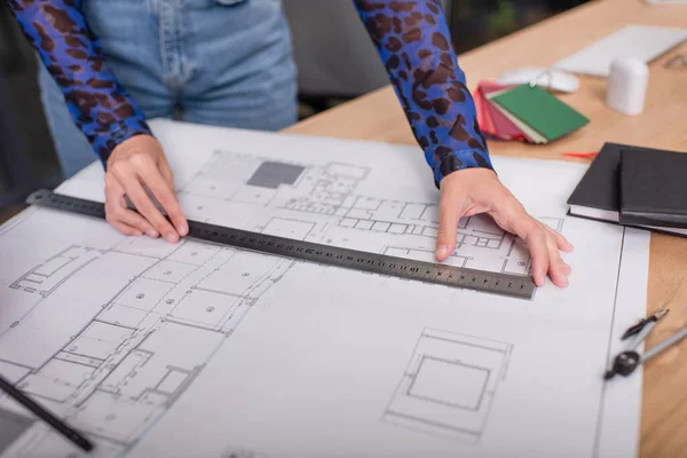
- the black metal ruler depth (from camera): 0.873 metres.
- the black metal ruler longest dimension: 0.470 metres.
